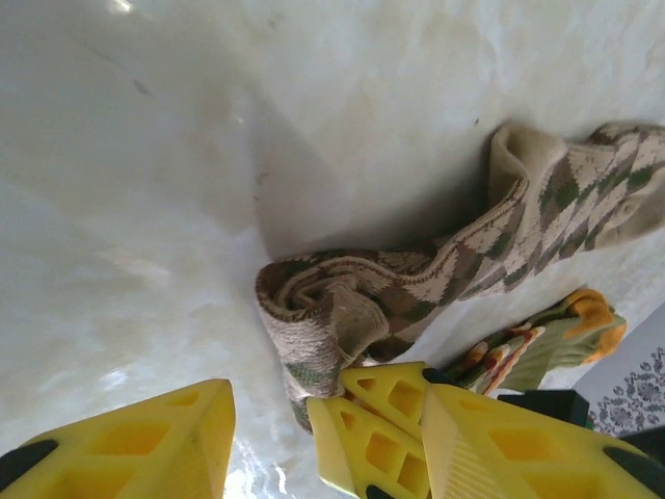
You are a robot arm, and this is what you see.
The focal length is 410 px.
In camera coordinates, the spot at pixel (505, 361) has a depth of 11.7 inches.
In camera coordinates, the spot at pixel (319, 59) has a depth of 3.7 inches.
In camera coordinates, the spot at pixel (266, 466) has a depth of 8.5 inches.
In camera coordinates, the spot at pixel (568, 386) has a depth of 25.0 inches.
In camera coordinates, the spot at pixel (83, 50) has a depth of 2.8 inches.
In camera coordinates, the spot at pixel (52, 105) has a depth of 2.9 inches.
